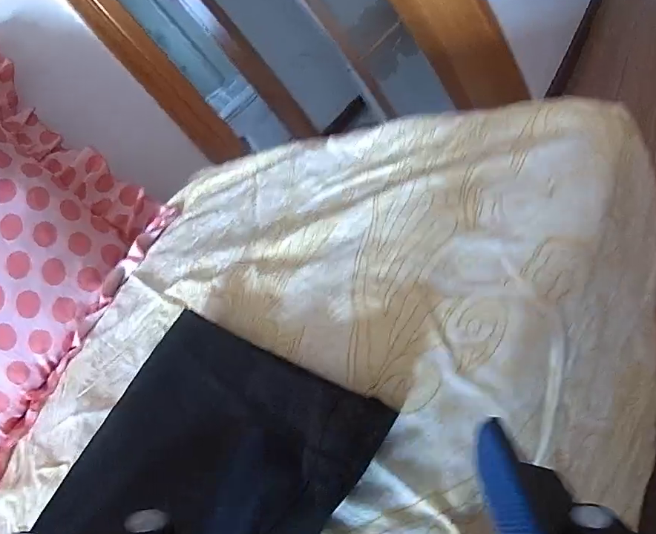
Behind pixel x=254, y=528, at a greater camera distance, sits pixel x=267, y=351, by 7.6 cm.
The camera depth at pixel x=355, y=276 is 22.3 cm.
The depth of pixel x=122, y=92 is 63.2 cm.
Of the two, pixel x=550, y=344 and pixel x=334, y=13, the farther is pixel x=334, y=13.
